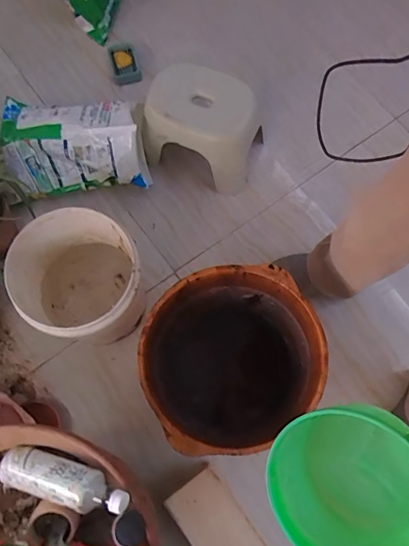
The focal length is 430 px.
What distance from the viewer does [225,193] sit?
4.008 feet

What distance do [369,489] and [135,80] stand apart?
1.277 m

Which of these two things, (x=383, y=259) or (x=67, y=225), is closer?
(x=383, y=259)

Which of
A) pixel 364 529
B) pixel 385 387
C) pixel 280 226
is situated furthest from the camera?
pixel 280 226

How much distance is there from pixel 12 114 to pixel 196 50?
2.248 feet

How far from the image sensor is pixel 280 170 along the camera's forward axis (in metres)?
1.217

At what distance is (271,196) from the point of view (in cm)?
121.1

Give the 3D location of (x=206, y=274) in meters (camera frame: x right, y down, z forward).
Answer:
(0.004, 0.004, 0.877)

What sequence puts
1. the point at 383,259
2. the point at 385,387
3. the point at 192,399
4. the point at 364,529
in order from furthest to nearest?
the point at 385,387 > the point at 192,399 > the point at 383,259 > the point at 364,529

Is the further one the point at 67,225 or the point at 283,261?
the point at 283,261

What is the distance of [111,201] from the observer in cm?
120.4

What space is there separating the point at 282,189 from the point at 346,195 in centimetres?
17.7

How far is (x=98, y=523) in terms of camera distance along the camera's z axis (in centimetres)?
61.6

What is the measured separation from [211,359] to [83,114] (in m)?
0.695

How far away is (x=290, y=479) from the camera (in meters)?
0.509

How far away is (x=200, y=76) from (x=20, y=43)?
685 mm

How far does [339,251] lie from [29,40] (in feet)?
3.991

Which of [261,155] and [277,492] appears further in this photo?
[261,155]

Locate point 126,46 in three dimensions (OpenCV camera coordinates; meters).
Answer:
(-0.239, -0.698, 1.392)

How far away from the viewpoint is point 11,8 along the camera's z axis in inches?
54.94

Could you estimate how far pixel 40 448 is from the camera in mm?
692

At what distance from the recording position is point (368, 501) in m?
0.492

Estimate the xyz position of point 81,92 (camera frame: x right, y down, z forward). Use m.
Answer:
(-0.372, -0.543, 1.361)
